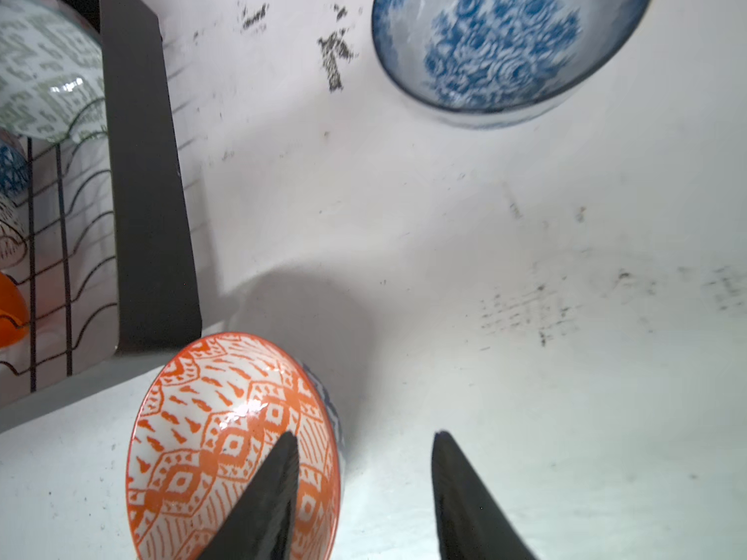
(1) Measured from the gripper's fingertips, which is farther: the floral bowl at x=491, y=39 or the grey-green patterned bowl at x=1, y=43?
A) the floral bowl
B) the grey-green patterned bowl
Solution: B
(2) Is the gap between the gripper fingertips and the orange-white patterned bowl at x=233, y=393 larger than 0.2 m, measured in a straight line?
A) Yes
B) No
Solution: B
